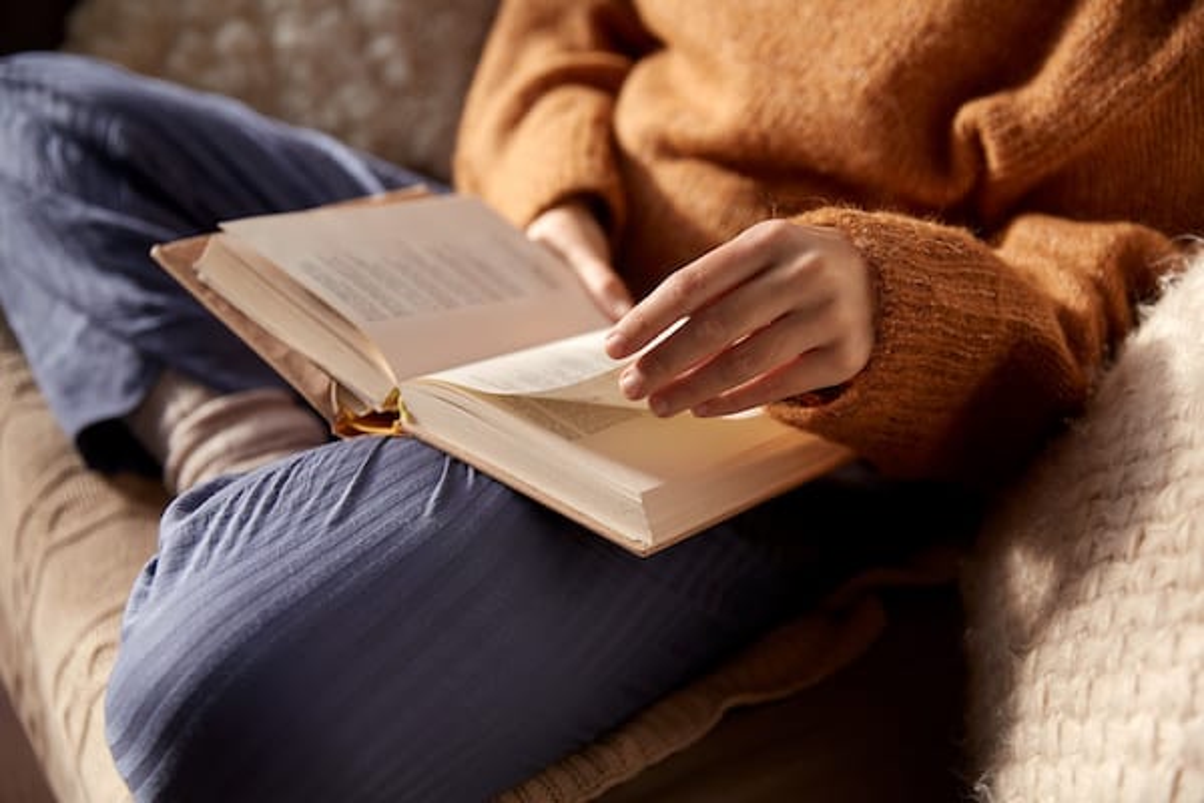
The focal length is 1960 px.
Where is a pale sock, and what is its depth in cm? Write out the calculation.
Pixel: (219, 430)
Endpoints: (131, 428), (326, 428)
Span in the image = 326 - 131 = 195 px
Physical span ~ 8.6 cm
Distance from the camera = focal length * physical span / span in the image = 1960 * 8.6 / 195 = 86.4 cm
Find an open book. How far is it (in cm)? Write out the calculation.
Pixel: (478, 362)
Endpoints: (159, 247), (773, 494)
Span in the image = sqrt((773 - 159)**2 + (494 - 247)**2) = 662 px
Physical span ~ 25.6 cm
Distance from the camera = focal length * physical span / span in the image = 1960 * 25.6 / 662 = 75.8 cm
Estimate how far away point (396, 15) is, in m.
1.158
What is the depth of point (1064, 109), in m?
0.811
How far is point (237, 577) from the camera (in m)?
0.706
